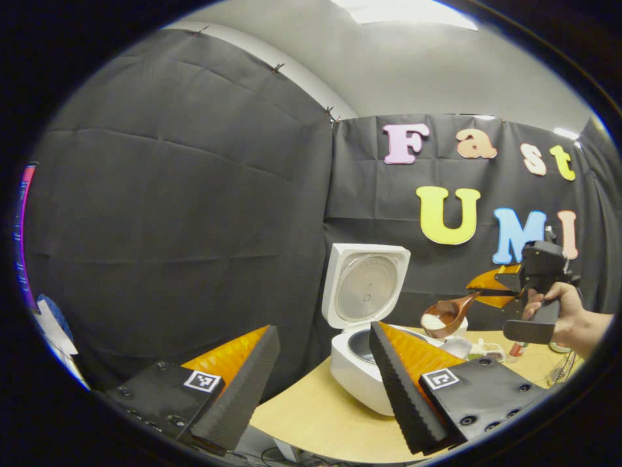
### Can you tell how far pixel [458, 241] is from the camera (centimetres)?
About 80.8 centimetres from the camera.

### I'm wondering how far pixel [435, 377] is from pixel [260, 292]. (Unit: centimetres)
~84.5 centimetres

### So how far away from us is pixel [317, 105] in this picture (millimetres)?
Roughly 1179 millimetres from the viewpoint.

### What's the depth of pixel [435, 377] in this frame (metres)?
About 0.056 metres from the camera.

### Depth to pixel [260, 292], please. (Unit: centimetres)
82.8 centimetres from the camera.

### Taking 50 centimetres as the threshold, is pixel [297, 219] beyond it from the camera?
yes

